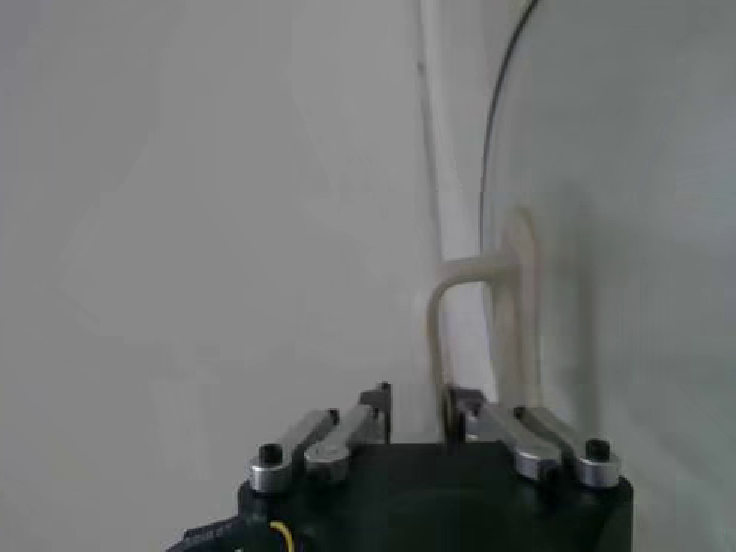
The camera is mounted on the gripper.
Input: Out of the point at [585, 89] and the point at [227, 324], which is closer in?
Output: The point at [585, 89]
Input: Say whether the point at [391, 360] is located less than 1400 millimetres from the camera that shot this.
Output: Yes
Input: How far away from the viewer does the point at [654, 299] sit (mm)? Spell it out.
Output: One hundred fifty-two millimetres
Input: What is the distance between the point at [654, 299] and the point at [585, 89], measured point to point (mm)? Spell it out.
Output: Seventy-nine millimetres
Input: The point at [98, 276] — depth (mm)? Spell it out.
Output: Five hundred sixteen millimetres
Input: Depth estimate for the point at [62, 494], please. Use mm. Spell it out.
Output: Five hundred eighty-four millimetres
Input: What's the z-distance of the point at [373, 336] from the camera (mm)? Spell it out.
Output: Five hundred fifty-three millimetres
